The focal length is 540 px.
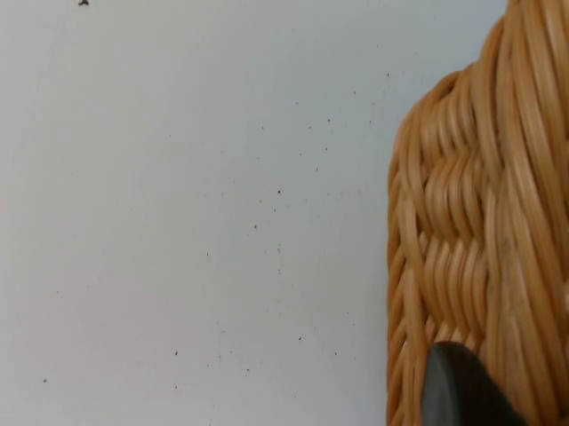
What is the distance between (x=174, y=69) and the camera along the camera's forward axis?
253mm

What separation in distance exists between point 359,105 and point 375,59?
3.0cm

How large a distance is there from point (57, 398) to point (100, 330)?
0.098 ft

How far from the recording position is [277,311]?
266mm

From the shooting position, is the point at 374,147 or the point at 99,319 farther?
the point at 374,147

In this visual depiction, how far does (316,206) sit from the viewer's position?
27.9 cm

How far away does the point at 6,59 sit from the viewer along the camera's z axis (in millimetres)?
218

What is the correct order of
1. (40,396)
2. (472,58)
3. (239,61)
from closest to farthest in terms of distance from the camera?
1. (40,396)
2. (239,61)
3. (472,58)

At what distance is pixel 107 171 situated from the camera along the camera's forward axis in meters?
0.234

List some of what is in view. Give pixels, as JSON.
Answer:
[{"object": "basket wall", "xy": [480, 223]}]

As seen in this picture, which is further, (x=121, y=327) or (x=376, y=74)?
(x=376, y=74)

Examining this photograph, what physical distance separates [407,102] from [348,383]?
0.161 meters

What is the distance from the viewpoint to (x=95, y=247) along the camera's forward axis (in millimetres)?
228

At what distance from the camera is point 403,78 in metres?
0.317

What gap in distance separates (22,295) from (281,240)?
4.54 inches

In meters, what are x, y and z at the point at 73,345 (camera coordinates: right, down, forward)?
(-0.086, 0.050, 0.221)

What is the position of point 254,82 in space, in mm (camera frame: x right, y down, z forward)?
(-16, -70, 270)

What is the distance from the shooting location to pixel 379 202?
0.300 metres
